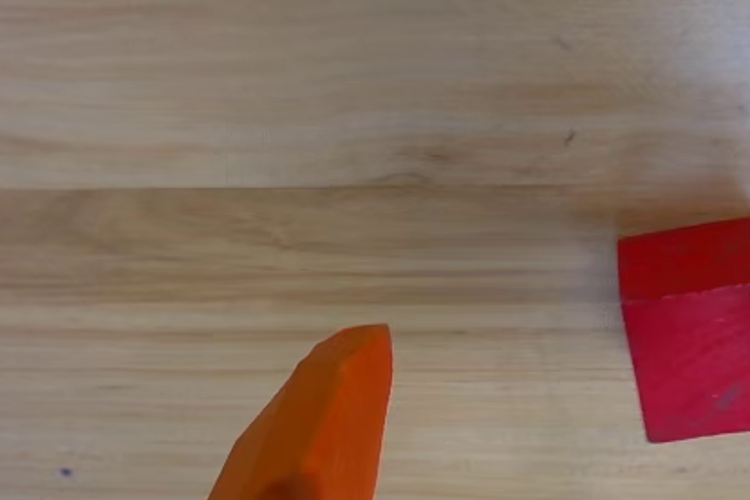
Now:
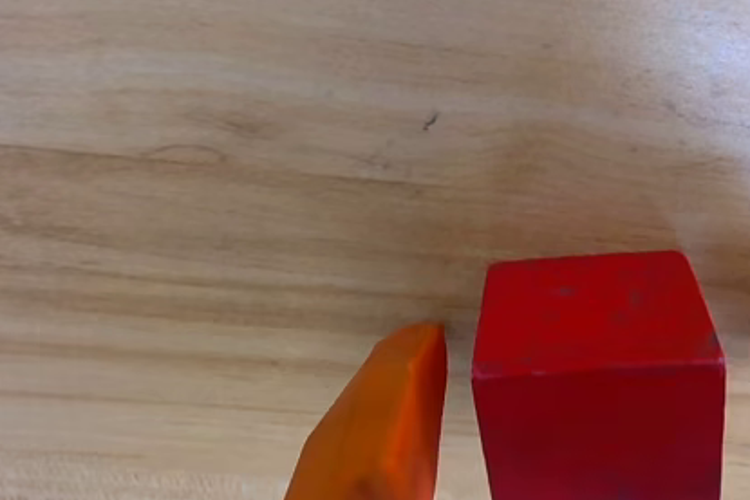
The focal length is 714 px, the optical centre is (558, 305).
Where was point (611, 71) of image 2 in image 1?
[696, 88]
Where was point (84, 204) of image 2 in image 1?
[329, 224]
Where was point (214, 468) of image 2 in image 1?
[414, 422]
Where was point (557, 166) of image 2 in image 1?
[662, 161]
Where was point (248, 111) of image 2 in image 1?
[442, 145]
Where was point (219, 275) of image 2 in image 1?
[421, 267]
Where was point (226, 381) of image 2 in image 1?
[425, 350]
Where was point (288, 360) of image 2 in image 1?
[470, 329]
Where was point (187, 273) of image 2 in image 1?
[398, 268]
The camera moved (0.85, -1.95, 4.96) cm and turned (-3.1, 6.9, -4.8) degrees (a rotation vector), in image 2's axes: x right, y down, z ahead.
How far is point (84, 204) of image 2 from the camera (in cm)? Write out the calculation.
Same point in image 1: (329, 224)
Lens distortion: small
Corrected for the turn = (329, 224) rotated by (3.1, -6.9, 4.8) degrees = (237, 156)
Shift in x = 237 − 84 = 153 px
Pixels from centre = 237 − 558 = -321 px
Depth = (focal length × move right − pixels from centre × move ahead) / shift = (714 × 0.85 − (-321) × 4.96) / 153 = (606.9 − (-1592.16)) / 153 = 2199.06 / 153 = 14.4 cm
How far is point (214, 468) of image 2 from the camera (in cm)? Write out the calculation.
Same point in image 1: (414, 422)
Lens distortion: small
Corrected for the turn = (414, 422) rotated by (3.1, -6.9, 4.8) degrees = (315, 369)
Shift in x = 315 − 214 = 101 px
Pixels from centre = 315 − 558 = -243 px
Depth = (focal length × move right − pixels from centre × move ahead) / shift = (714 × 0.85 − (-243) × 4.96) / 101 = (606.9 − (-1205.28)) / 101 = 1812.18 / 101 = 17.9 cm
